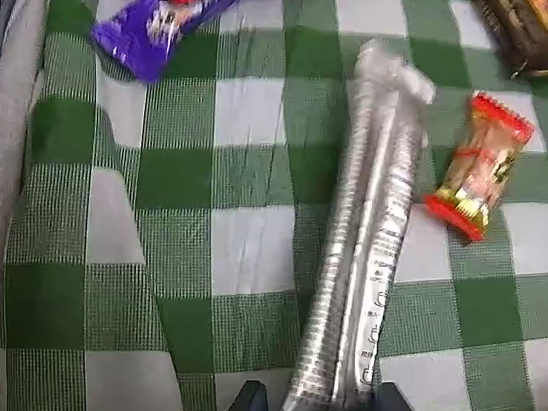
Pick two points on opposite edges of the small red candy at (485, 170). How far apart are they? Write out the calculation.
Actual size: about 2.5 cm
Edges: (453, 155), (507, 181)
Apparent size = sqrt((507 - 453)^2 + (181 - 155)^2) = 60 px
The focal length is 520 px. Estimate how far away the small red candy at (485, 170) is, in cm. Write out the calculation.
Distance from the camera = focal length * actual size / apparent size = 520 * 2.5 / 60 = 21.7 cm
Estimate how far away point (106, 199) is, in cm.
15.7
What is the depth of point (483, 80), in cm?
22.9
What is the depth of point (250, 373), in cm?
17.6
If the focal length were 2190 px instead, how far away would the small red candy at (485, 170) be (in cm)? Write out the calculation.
Distance from the camera = focal length * actual size / apparent size = 2190 * 2.5 / 60 = 91.2 cm
